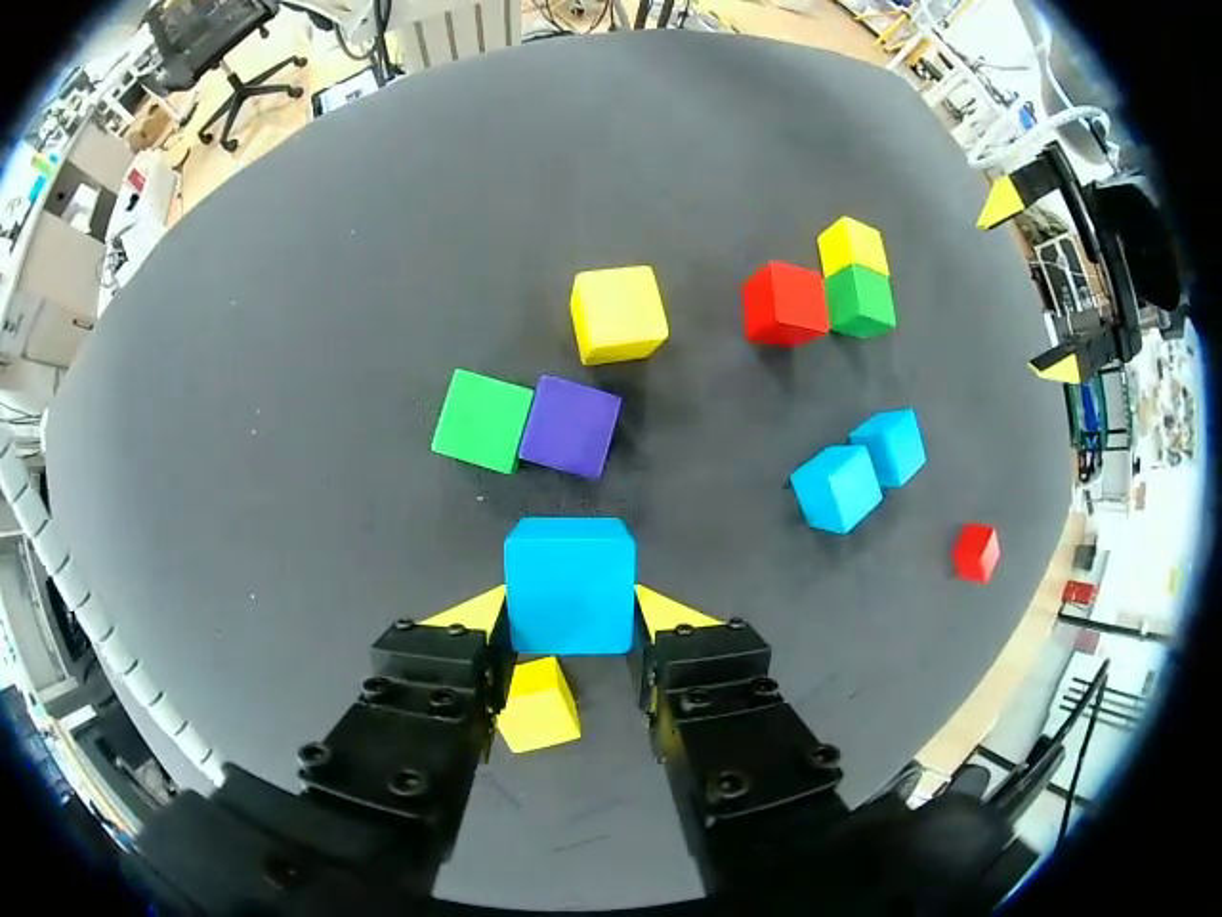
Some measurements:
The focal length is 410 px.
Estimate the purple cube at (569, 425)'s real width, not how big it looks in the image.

about 2.8 cm

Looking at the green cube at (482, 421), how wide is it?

about 3.0 cm

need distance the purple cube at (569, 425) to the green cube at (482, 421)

about 3.0 cm

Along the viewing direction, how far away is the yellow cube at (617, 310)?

about 14.0 cm

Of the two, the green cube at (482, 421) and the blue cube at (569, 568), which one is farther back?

the green cube

